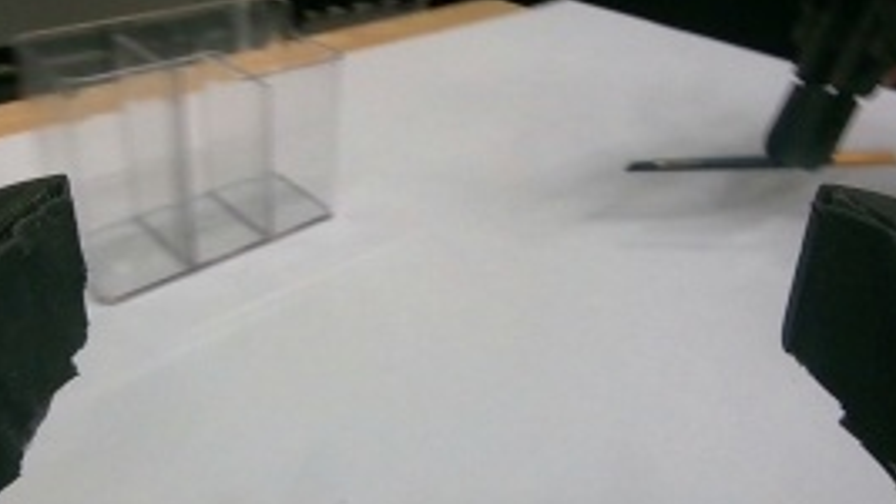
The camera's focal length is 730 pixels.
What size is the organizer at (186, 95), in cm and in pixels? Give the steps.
Actual size ≈ 12.7 cm
Opposite edges: (61, 170), (338, 87)
Size in pixels = √((338 − 61)² + (170 − 87)²) = 289 px
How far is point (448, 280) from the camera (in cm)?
33.5
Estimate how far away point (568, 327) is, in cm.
31.1
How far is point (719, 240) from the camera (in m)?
0.38
